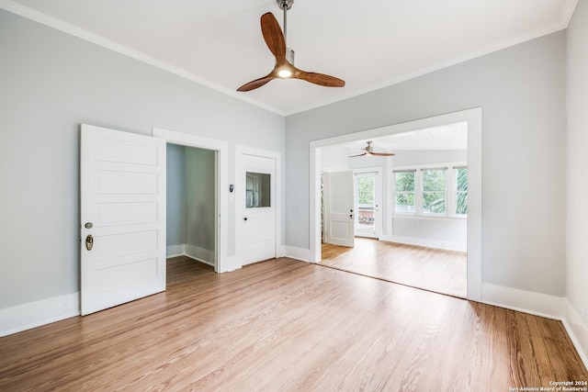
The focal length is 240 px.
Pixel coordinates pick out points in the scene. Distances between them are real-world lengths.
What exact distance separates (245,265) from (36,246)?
8.94 feet

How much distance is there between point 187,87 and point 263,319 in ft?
10.9

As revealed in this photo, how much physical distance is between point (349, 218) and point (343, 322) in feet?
12.8

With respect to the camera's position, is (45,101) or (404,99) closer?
(45,101)

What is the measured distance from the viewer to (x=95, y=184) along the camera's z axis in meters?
2.60

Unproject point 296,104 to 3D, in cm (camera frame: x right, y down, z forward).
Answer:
(4, -179, 460)

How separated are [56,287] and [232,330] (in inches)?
75.7

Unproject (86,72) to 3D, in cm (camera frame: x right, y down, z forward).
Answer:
(-232, -139, 265)

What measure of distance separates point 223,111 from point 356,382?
3.92 metres

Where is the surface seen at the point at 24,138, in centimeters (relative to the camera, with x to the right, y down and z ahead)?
(-261, -56, 229)

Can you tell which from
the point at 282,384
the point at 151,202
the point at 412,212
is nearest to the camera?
the point at 282,384

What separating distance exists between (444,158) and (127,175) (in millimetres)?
6885

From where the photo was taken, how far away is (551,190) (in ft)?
8.21

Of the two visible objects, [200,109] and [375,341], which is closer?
[375,341]

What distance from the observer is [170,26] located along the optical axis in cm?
254

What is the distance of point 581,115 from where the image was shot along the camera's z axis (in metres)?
2.03

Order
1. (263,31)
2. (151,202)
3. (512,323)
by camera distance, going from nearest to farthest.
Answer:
(263,31) → (512,323) → (151,202)

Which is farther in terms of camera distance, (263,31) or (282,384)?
(263,31)

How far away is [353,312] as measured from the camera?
264 centimetres

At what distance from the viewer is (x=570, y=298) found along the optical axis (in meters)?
2.29

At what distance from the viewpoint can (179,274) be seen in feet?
13.1

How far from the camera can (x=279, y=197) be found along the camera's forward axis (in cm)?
495

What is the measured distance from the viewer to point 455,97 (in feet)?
10.1
